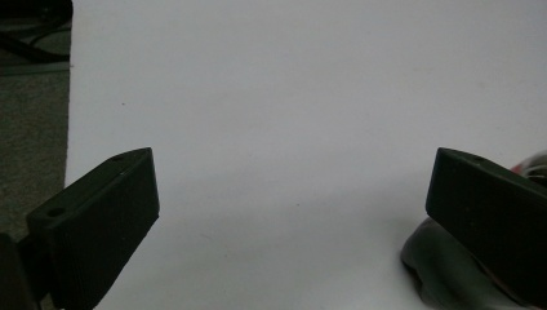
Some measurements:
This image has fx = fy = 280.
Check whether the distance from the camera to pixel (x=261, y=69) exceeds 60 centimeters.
No.
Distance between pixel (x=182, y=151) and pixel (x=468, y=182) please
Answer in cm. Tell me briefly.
About 18.6 centimeters apart.
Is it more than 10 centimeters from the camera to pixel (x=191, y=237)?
Yes.
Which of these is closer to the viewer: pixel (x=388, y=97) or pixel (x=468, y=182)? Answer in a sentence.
Pixel (x=468, y=182) sits closer.
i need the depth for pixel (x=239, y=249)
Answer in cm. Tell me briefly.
Close to 18.3 centimeters.
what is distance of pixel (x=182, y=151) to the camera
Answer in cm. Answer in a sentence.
That's 21.6 centimeters.
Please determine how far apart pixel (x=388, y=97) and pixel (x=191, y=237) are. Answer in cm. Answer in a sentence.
I'd say 22.7 centimeters.
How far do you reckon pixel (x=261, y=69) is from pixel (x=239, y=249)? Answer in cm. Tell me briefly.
approx 17.7 centimeters
